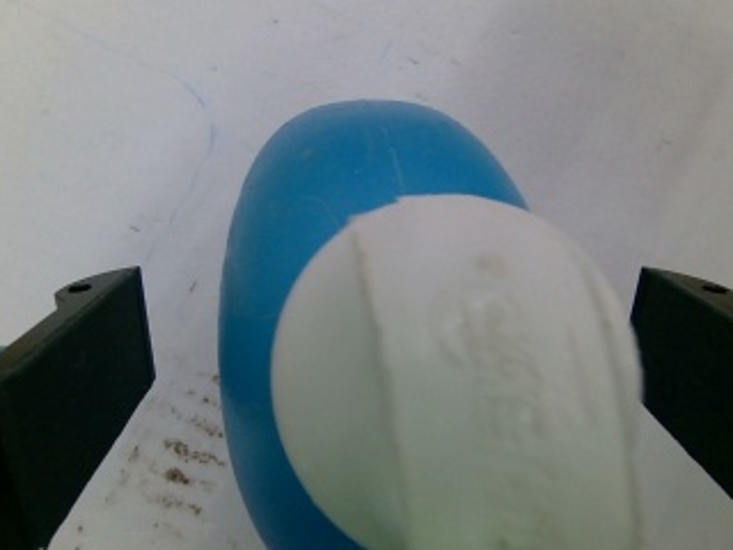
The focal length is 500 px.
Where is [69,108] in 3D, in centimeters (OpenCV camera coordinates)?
(-14.4, -8.1, 23.3)

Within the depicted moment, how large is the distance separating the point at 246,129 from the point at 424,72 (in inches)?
3.76

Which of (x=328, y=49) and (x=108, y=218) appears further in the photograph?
(x=328, y=49)

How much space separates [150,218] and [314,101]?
9.9 cm

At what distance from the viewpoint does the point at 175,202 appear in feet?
0.759

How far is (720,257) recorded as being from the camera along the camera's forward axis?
255 mm

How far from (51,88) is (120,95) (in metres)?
0.033

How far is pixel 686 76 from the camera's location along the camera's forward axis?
271 mm

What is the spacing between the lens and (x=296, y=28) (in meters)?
0.253

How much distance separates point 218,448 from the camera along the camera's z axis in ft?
0.705

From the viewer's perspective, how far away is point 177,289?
225 mm

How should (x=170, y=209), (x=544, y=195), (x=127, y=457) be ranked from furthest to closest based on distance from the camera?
(x=544, y=195) → (x=170, y=209) → (x=127, y=457)

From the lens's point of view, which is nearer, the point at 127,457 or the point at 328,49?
the point at 127,457

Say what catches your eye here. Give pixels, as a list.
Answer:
- white cap (463, 379)

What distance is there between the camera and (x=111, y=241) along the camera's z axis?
22.5 cm

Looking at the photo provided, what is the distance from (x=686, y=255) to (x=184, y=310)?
24.5 centimetres

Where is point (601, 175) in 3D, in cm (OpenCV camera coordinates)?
(11.8, -5.0, 25.6)

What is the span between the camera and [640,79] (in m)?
0.268
